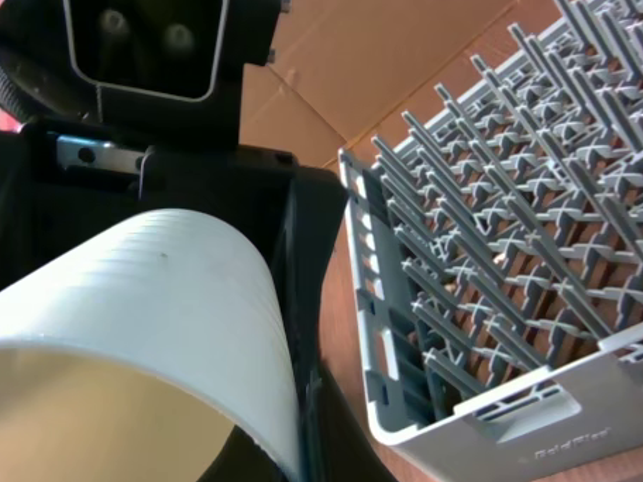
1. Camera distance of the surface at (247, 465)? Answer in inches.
2.4 in.
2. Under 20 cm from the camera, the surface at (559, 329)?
No.
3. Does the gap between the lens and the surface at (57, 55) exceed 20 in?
No.
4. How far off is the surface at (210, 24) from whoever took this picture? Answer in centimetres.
13.2 cm.
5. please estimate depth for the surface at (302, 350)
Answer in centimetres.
11.6 cm.
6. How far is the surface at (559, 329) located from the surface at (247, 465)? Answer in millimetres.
374 mm.
